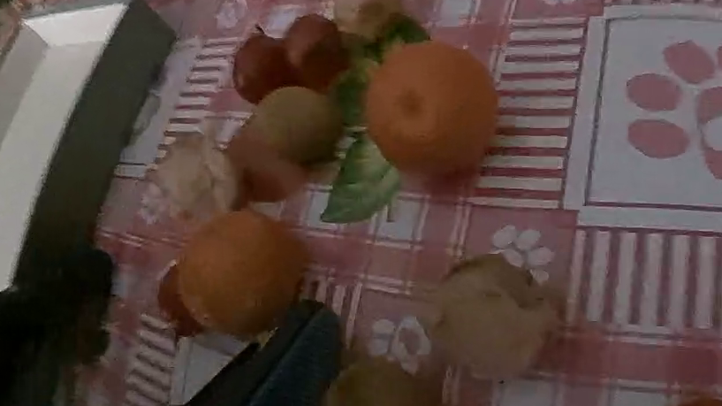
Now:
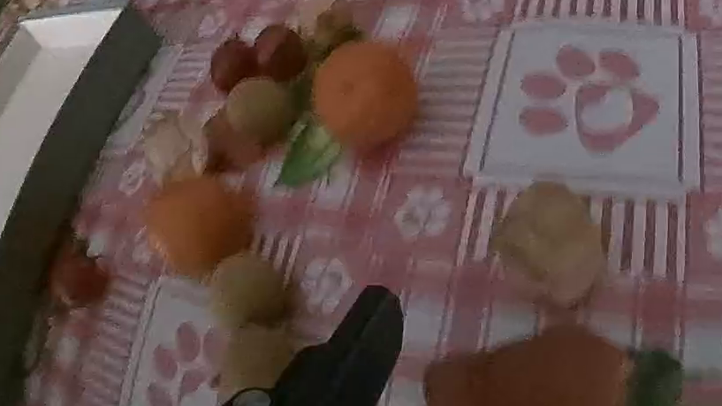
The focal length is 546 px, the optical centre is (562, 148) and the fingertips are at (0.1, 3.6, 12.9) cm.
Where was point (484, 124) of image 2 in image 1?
[584, 142]
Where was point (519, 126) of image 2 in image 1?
[629, 146]
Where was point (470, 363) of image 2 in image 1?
out of view
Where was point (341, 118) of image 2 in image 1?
[409, 143]
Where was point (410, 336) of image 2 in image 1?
out of view
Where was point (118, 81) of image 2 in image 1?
[129, 86]
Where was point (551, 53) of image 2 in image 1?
[658, 49]
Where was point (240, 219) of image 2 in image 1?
[288, 263]
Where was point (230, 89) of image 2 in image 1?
[259, 99]
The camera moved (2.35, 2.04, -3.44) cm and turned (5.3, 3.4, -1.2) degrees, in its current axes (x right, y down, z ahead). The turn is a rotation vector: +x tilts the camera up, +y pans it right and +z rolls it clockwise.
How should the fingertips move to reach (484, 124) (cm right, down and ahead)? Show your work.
Same point in image 1: (584, 142)
Lens distortion: small
Corrected for the turn = (584, 142) rotated by (-5.3, -3.4, 1.2) degrees = (551, 193)
Parallax in y = 193 - 124 = 69 px
Pixels from centre = 193 - 148 = 45 px
Depth = (focal length * move down - pixels from centre * move ahead) / parallax = (546 * 2.04 - 45 * (-3.44)) / 69 = (1113.84 - (-154.8)) / 69 = 1268.64 / 69 = 18.4 cm
Right of the camera = (x - centre x) * depth / focal length = (484 - 562) * 18.4 / 546 = -2.6 cm
Down from the camera = (y - centre y) * depth / focal length = (124 - 148) * 18.4 / 546 = -0.8 cm
Offset = (right, down, depth) - fingertips = (-2.6, -0.8, 18.4) - (0.1, 3.6, 12.9) = (-2.7, -4.4, 5.5) cm
If I closed now, would that point be between the fingertips? no
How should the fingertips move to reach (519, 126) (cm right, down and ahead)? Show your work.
Same point in image 1: (629, 146)
Lens distortion: small
Corrected for the turn = (629, 146) rotated by (-5.3, -3.4, 1.2) degrees = (596, 198)
Parallax in x = 596 - 519 = 77 px
Pixels from centre = 596 - 562 = 34 px
Depth = (focal length * move right - pixels from centre * move ahead) / parallax = (546 * 2.35 - 34 * (-3.44)) / 77 = (1283.1 - (-116.96)) / 77 = 1400.06 / 77 = 18.2 cm
Right of the camera = (x - centre x) * depth / focal length = (519 - 562) * 18.2 / 546 = -1.4 cm
Down from the camera = (y - centre y) * depth / focal length = (126 - 148) * 18.2 / 546 = -0.7 cm
Offset = (right, down, depth) - fingertips = (-1.4, -0.7, 18.2) - (0.1, 3.6, 12.9) = (-1.5, -4.3, 5.3) cm
If I closed now, would that point be between the fingertips? no
